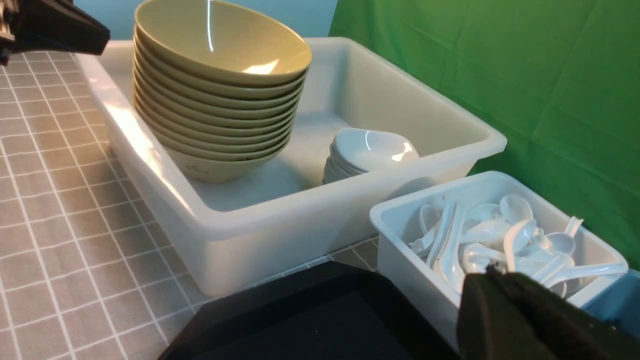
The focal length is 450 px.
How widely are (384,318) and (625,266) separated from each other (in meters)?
0.313

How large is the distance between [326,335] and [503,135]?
0.427 m

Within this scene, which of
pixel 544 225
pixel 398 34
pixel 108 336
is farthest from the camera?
pixel 398 34

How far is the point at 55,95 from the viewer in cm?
75.2

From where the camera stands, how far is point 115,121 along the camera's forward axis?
1.633 feet

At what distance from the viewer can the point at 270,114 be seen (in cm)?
58.3

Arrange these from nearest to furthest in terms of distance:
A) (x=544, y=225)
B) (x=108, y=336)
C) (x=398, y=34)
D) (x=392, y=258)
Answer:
(x=108, y=336) → (x=392, y=258) → (x=544, y=225) → (x=398, y=34)

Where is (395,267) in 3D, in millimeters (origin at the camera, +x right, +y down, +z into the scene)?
(80, 97, 555)

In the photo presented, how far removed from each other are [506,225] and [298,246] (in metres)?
0.290

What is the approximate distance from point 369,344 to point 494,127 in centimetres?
41.3

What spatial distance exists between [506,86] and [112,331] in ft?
2.047

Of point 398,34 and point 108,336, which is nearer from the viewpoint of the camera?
point 108,336

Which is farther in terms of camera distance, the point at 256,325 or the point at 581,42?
the point at 581,42

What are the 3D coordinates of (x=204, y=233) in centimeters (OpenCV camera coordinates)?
(-11.3, 4.1, 41.2)

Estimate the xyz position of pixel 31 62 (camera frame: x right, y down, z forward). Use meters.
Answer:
(-0.537, -0.227, 0.818)

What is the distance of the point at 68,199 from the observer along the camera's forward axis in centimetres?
57.9

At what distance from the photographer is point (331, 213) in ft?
1.773

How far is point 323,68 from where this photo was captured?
0.895m

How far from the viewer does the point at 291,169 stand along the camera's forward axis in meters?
0.752

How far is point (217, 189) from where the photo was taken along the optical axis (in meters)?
0.666

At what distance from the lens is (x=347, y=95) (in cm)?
90.6

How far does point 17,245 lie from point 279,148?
1.088 feet

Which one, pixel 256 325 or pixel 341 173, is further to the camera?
pixel 341 173
